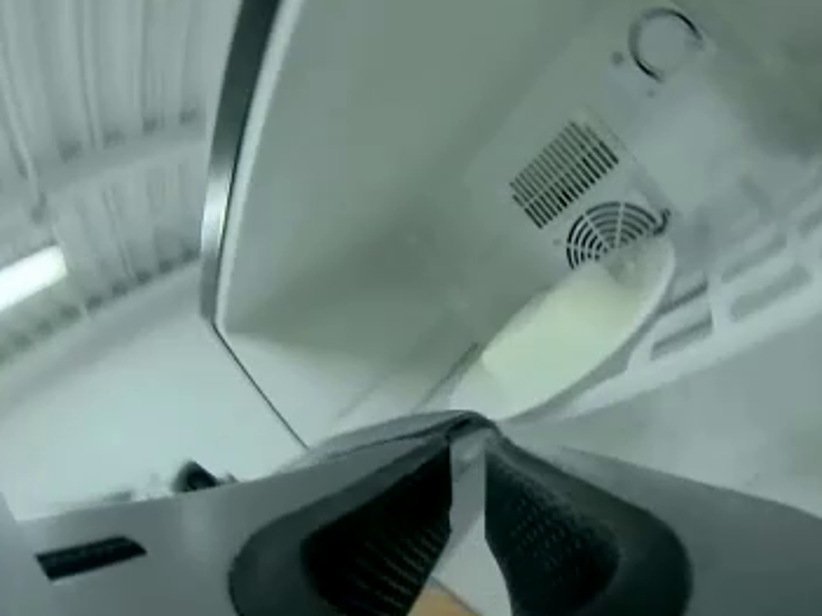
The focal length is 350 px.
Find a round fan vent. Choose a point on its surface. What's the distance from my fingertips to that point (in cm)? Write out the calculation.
Where the fingertips would meet: pixel (438, 427), depth ≈ 10.7 cm
Round fan vent: pixel (603, 230), depth ≈ 28.0 cm
Forward = object depth - fingertip depth = 28.0 - 10.7 = 17.3 cm
Right of the fingertips ≈ 12.5 cm
Down from the fingertips ≈ -7.9 cm
Total distance = √(forward² + right² + down²) = √(17.3² + 12.5² + (-7.9)²) = 22.8 cm
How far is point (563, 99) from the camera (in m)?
0.25
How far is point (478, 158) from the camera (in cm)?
30.7
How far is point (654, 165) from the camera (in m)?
0.24
